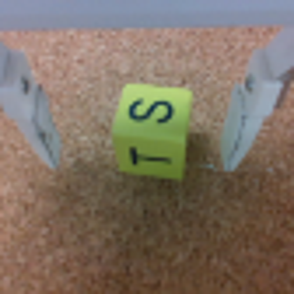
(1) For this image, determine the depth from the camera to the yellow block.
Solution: about 16 cm
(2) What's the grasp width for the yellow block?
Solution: about 3 cm
